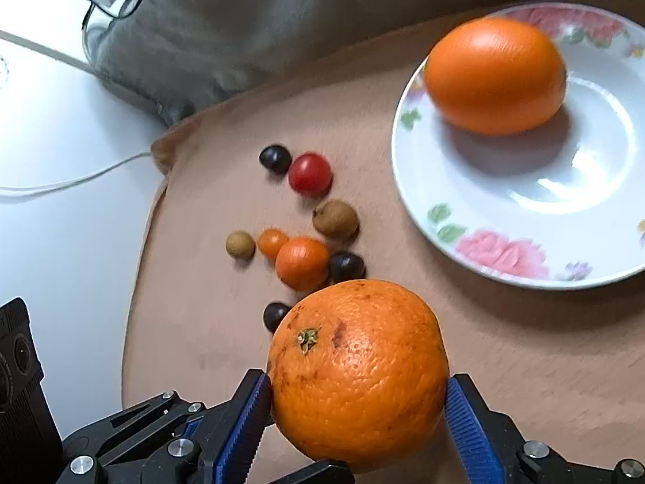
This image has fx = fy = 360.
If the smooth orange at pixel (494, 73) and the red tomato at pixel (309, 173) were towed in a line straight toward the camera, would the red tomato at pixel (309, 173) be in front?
No.
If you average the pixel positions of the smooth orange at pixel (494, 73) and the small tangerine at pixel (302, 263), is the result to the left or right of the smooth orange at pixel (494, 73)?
Left.
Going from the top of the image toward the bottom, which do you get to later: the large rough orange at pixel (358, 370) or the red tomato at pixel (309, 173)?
The large rough orange.
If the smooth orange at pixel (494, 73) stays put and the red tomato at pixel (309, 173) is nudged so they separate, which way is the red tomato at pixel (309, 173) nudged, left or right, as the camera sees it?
Left.
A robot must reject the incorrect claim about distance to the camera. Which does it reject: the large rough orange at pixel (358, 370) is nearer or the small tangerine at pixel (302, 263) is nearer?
The small tangerine is nearer.
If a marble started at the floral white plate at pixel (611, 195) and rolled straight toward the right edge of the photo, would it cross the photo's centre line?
No.
